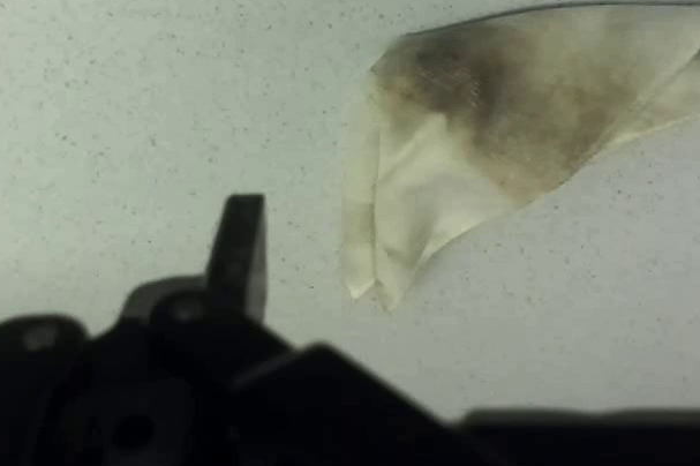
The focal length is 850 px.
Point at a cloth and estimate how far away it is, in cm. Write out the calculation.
Location: (510, 92)
Opposite edges: (345, 201), (698, 5)
Size in the image = √((698 − 345)² + (201 − 5)²) = 404 px
Physical size ≈ 21.0 cm
Distance from the camera = focal length × physical size / size in the image = 850 × 21.0 / 404 = 44.2 cm
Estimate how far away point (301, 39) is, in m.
0.435
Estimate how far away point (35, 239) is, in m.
0.517
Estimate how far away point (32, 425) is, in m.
0.093
